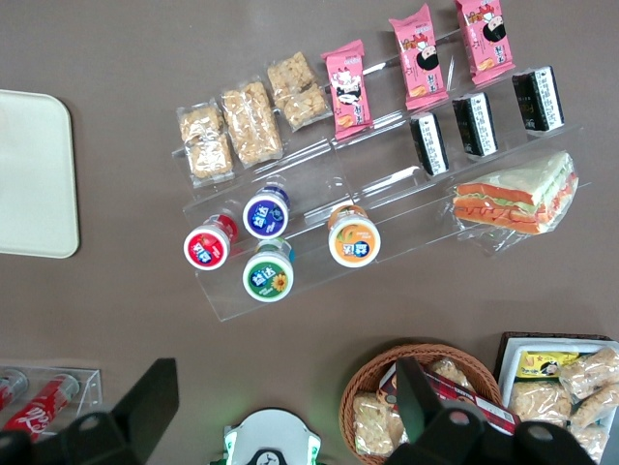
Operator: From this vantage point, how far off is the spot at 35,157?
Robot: 59.8 centimetres
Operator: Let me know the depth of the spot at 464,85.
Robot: 56.5 centimetres
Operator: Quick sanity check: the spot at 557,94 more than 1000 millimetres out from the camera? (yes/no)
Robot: No
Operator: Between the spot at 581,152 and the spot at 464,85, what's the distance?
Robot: 22.4 centimetres
